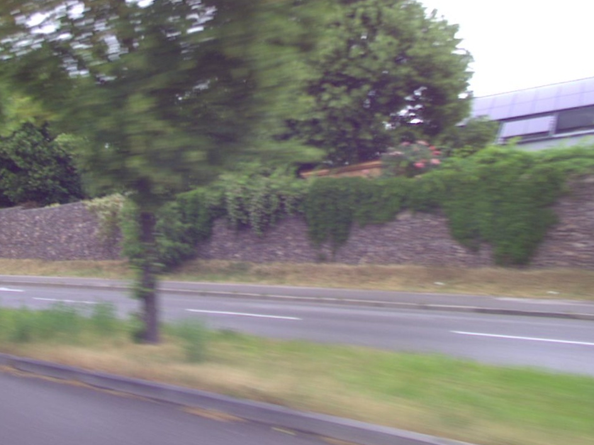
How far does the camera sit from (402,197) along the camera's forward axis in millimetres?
21368

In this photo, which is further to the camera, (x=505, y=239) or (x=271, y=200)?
(x=271, y=200)

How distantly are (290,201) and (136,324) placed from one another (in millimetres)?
14554

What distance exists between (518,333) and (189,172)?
21.2 ft

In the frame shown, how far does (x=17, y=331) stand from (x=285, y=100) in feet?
17.7

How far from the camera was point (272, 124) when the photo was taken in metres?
8.01

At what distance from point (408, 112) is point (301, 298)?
33.7 feet

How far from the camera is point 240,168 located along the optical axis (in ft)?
24.9

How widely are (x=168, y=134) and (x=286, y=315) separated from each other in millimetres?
7395

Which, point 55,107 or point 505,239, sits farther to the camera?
point 505,239

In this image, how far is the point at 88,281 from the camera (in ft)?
81.6

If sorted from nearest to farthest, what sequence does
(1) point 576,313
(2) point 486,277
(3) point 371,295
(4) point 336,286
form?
1. (1) point 576,313
2. (3) point 371,295
3. (2) point 486,277
4. (4) point 336,286

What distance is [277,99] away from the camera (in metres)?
7.28

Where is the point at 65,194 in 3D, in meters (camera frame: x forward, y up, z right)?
(35.44, 1.60, -13.57)

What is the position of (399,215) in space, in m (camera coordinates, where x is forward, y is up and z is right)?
(21.64, 0.22, 3.33)

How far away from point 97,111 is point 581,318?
10016 mm

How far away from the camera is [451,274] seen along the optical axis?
20.0 meters

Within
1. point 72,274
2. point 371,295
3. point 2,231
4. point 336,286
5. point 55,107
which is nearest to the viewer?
point 55,107

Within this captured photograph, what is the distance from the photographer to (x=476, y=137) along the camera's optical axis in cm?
2564

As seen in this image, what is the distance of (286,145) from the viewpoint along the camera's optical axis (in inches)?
289

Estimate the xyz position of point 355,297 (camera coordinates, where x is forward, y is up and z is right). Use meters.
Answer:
(16.63, -1.90, 1.47)

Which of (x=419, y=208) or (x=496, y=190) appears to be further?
(x=419, y=208)

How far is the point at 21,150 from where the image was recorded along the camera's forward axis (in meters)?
34.1
